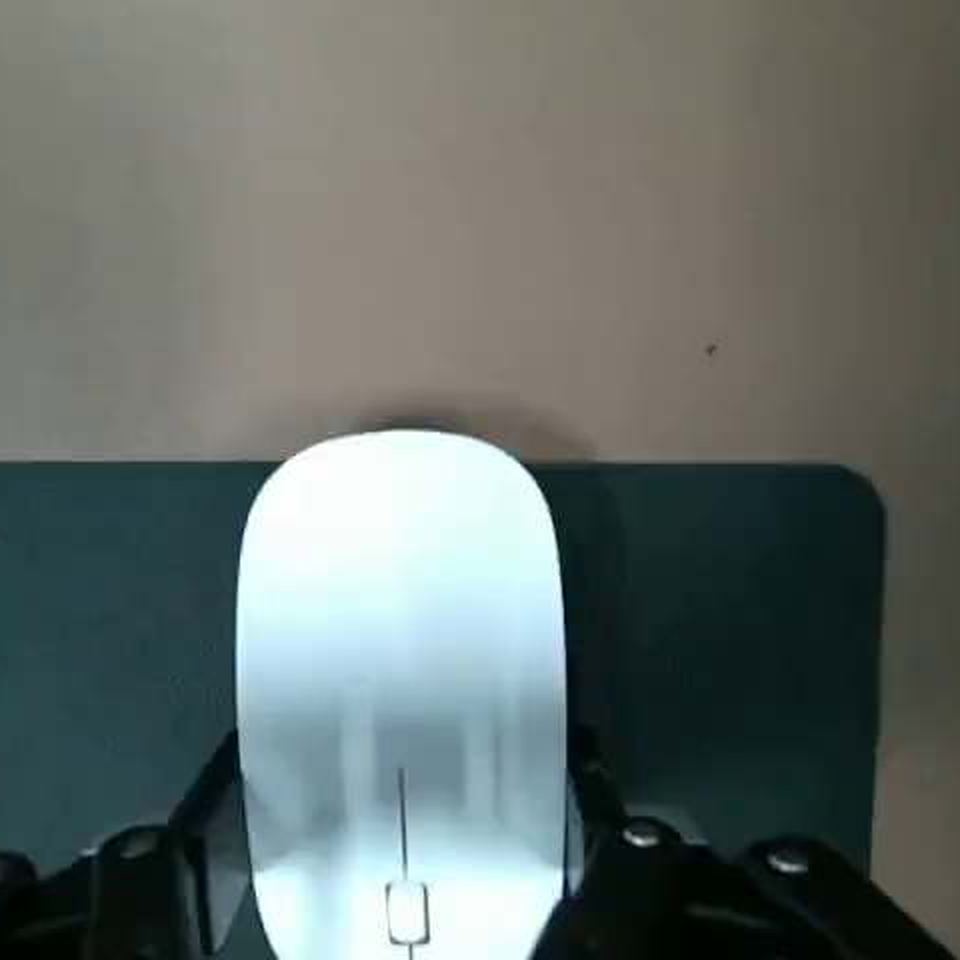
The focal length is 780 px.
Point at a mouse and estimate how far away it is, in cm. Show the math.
Position in the image: (401, 661)
Edges: (238, 700), (564, 692)
Size in pixels = √((564 - 238)² + (700 - 692)²) = 326 px
Actual size ≈ 5.7 cm
Depth = focal length × actual size / size in pixels = 780 × 5.7 / 326 = 13.6 cm
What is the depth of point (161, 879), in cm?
9.8
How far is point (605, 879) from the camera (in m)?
0.094
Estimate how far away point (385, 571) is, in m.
0.135
